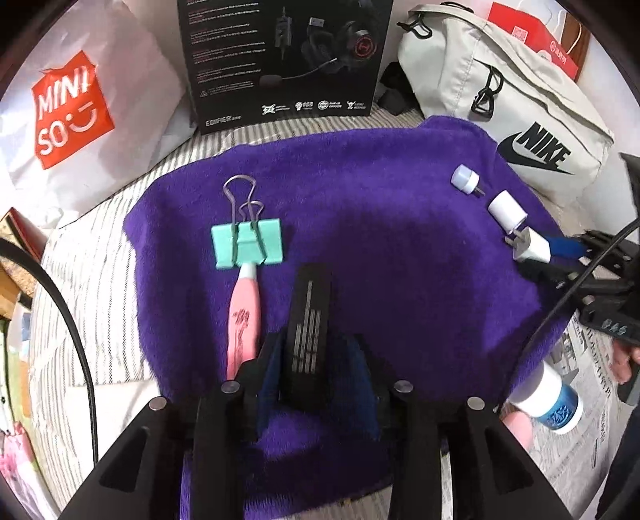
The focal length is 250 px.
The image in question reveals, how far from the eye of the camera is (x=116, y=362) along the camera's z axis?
117 mm

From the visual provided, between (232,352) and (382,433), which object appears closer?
(382,433)

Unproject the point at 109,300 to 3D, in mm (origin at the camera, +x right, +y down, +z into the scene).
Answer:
(-156, 17, 136)

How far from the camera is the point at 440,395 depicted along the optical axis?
0.117 meters

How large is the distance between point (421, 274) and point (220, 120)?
253 mm

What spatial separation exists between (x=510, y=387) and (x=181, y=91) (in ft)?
1.257

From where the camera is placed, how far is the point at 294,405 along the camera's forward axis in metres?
0.107

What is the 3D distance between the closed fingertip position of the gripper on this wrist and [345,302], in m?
0.028

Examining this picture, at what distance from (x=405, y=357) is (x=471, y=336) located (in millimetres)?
51

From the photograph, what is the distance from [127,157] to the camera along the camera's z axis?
155 mm

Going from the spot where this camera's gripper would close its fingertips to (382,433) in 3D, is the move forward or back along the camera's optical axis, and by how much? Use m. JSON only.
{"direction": "back", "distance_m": 0.068}

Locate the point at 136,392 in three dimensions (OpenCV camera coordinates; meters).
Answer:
(-0.111, 0.070, 0.109)

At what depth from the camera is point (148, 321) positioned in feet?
0.318

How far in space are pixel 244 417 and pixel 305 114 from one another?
0.291 m

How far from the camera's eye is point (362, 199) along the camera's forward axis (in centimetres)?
17.7

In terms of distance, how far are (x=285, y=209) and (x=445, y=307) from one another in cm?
12.7

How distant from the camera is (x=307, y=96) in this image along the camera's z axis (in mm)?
218

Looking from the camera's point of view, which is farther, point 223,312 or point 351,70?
point 351,70

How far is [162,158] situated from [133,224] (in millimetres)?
122

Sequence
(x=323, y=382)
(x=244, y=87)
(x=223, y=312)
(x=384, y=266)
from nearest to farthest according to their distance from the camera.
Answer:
(x=323, y=382), (x=223, y=312), (x=384, y=266), (x=244, y=87)

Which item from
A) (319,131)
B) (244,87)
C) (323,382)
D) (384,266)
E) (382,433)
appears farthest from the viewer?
(319,131)

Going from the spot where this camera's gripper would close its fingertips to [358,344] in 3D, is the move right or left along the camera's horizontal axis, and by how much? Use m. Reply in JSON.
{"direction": "right", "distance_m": 0.019}

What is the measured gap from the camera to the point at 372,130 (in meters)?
0.175

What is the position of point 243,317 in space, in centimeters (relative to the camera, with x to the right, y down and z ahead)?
(-3.7, 2.0, 12.1)

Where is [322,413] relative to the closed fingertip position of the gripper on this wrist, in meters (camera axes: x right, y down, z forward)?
(0.003, 0.034, -0.019)

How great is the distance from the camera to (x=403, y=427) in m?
0.062

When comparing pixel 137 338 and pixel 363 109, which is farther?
pixel 363 109
